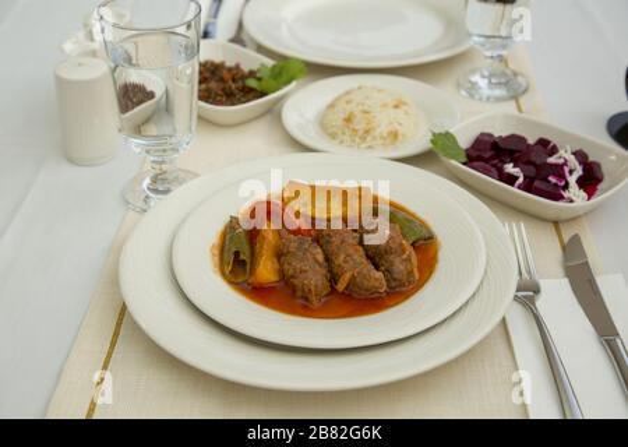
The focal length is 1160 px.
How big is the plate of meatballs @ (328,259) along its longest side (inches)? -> Approx. 9.5 inches.
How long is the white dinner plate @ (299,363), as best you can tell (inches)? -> Approx. 10.9 inches.
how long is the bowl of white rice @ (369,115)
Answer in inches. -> Approx. 6.9 inches.
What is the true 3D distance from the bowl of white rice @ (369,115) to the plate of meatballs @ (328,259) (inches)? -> Approx. 10.8 inches.
